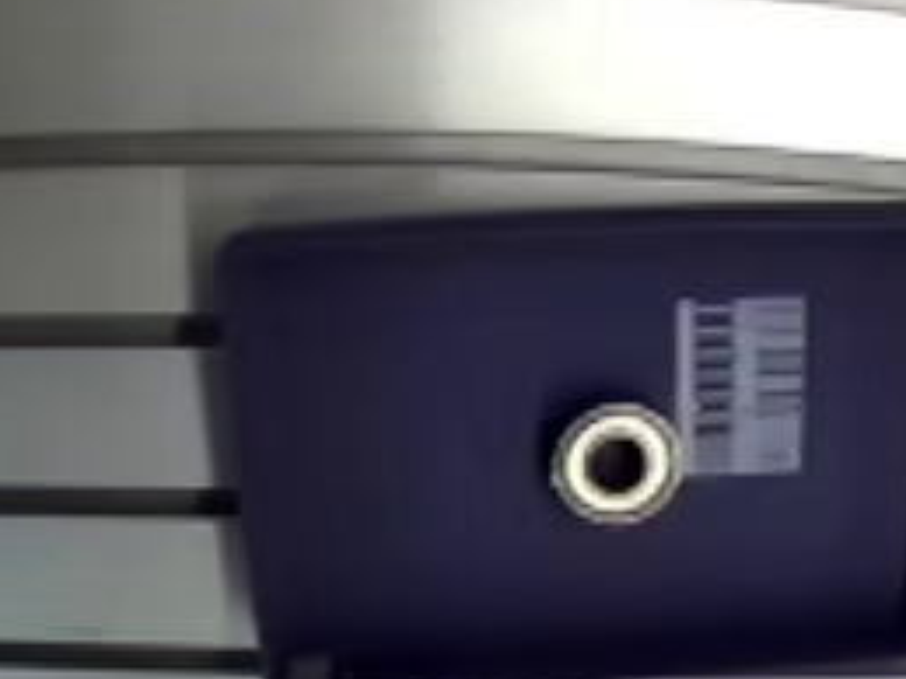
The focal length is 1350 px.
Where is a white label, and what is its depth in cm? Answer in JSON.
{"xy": [732, 337], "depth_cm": 35.4}
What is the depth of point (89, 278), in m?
0.350
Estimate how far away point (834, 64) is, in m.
0.332
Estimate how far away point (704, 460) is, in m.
0.367
